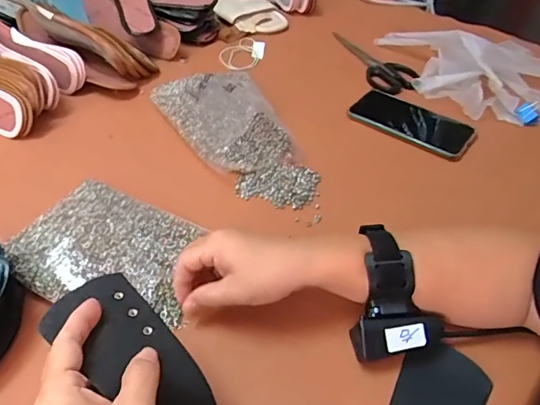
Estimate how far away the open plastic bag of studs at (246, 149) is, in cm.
56.1
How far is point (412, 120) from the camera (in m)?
0.61
